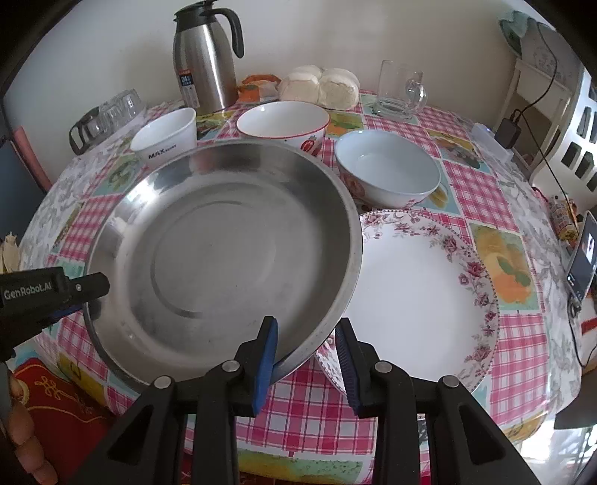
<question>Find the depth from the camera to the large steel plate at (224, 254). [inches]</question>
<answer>6.8 in</answer>
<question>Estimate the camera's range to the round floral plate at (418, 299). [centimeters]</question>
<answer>18.6 cm</answer>
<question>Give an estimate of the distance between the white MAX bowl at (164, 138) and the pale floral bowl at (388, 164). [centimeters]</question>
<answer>28.7 cm</answer>
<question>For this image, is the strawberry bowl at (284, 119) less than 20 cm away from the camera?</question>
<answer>No</answer>
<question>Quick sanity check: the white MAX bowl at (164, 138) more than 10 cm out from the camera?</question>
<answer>Yes</answer>
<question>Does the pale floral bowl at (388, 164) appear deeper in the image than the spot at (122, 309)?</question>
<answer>Yes</answer>
